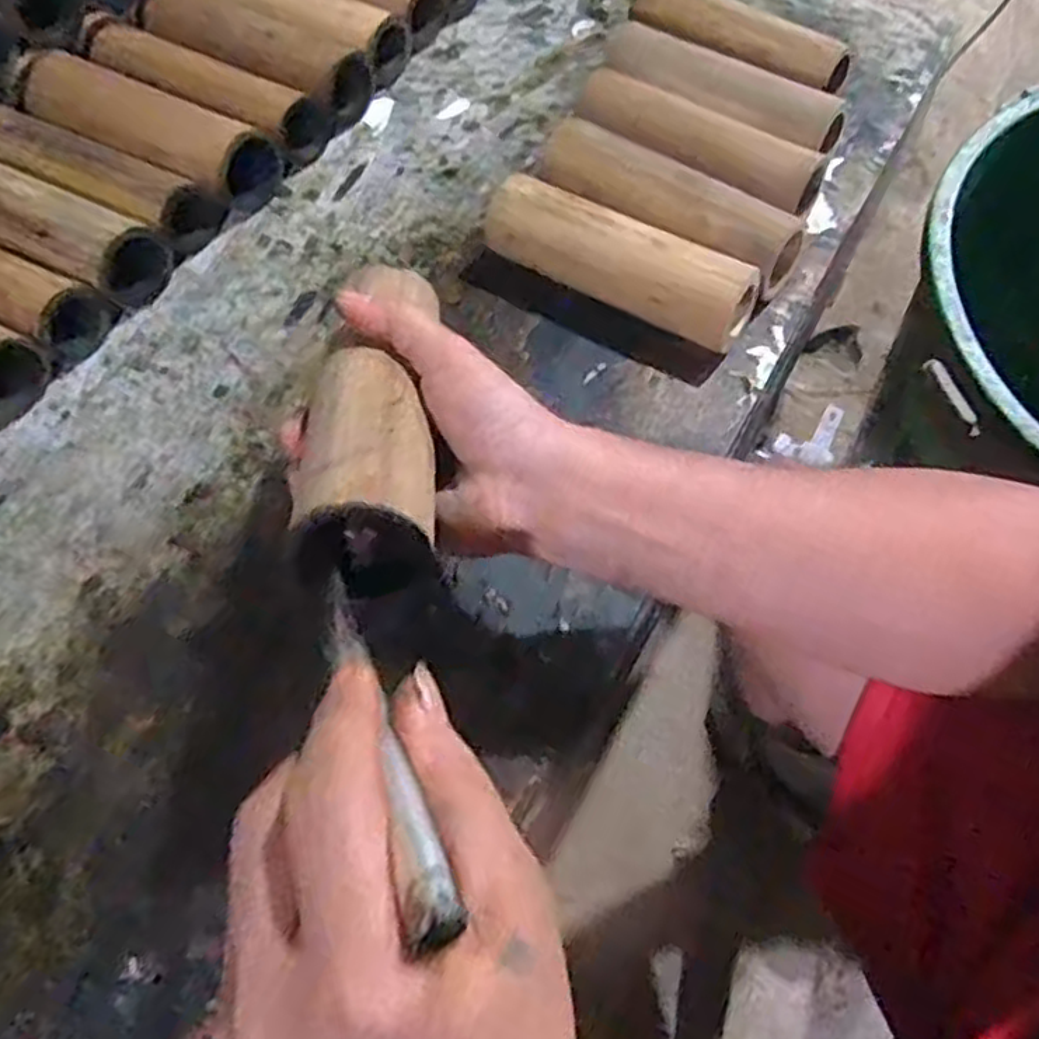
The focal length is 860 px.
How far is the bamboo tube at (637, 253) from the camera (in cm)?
55.5
